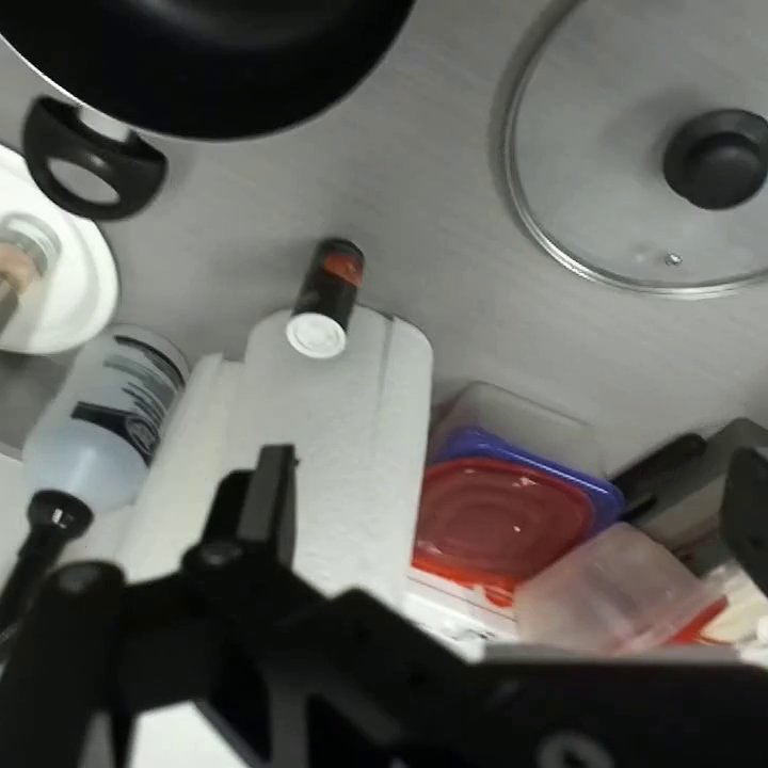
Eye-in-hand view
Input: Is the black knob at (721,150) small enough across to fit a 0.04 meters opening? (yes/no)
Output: no
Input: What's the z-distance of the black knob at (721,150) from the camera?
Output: 45 centimeters
